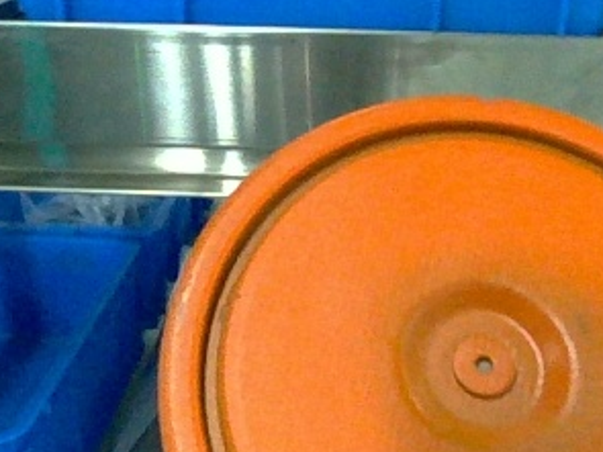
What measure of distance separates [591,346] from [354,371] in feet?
0.06

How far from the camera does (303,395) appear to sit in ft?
0.21

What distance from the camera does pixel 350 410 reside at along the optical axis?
0.07 m

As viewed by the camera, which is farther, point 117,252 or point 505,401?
point 117,252

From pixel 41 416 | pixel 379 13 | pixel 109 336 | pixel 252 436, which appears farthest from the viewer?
pixel 109 336

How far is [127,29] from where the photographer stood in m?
0.42

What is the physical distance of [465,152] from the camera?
67mm

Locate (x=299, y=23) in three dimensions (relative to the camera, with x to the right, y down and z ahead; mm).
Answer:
(-1, -108, 434)

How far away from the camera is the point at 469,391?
0.07 meters

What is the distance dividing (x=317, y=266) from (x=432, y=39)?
372mm

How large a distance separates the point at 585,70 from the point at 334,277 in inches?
15.59

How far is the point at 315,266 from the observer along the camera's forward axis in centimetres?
6.6

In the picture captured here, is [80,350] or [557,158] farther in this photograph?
[80,350]

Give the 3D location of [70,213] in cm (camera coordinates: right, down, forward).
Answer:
(-36.7, -2.0, 131.5)

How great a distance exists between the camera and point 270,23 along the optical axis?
43.5 cm

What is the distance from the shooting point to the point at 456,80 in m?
0.43

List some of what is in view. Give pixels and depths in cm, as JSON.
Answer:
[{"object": "orange cap", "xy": [473, 389], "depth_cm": 6.5}]
